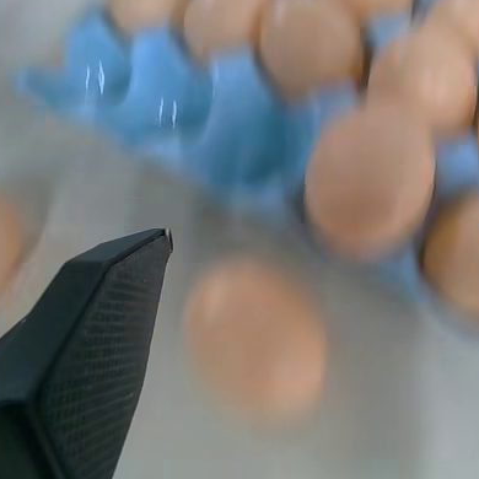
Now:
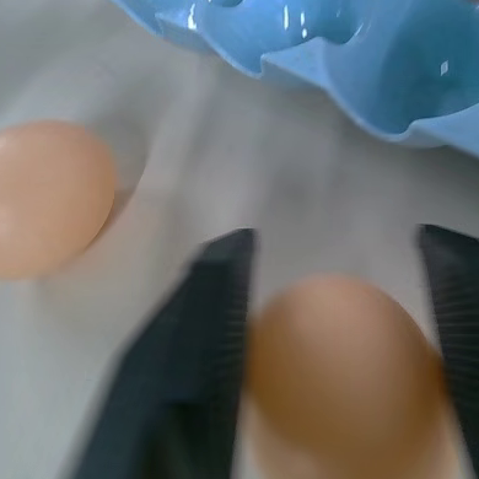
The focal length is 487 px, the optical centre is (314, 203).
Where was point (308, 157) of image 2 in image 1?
[175, 214]
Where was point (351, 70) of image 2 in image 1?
[199, 155]
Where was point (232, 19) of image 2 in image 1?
[116, 111]
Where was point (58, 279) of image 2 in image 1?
out of view
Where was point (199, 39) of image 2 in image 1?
[90, 124]
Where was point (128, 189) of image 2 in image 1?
[30, 241]
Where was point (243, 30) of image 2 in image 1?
[124, 119]
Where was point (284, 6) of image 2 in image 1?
[157, 100]
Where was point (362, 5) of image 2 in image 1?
[211, 106]
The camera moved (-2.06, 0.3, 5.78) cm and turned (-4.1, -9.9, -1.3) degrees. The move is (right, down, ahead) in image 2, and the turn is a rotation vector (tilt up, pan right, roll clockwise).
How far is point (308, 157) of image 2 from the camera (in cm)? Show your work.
Match in image 1: (175, 214)
Lens distortion: small
With the camera's turn undone = (175, 214) rotated by (4.1, 9.9, 1.3) degrees = (263, 177)
Parallax in x = 263 - 308 = -45 px
Pixels from centre = 263 - 314 = -51 px
Depth = (focal length * move right - pixels from centre * move ahead) / parallax = (487 * (-2.06) - (-51) * 5.78) / (-45) = (-1003.22 - (-294.78)) / (-45) = -708.44 / (-45) = 15.7 cm
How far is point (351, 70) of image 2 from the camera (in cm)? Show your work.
Match in image 1: (199, 155)
Lens distortion: small
With the camera's turn undone = (199, 155) rotated by (4.1, 9.9, 1.3) degrees = (286, 119)
Parallax in x = 286 - 351 = -65 px
Pixels from centre = 286 - 314 = -28 px
Depth = (focal length * move right - pixels from centre * move ahead) / parallax = (487 * (-2.06) - (-28) * 5.78) / (-65) = (-1003.22 - (-161.84)) / (-65) = -841.38 / (-65) = 12.9 cm
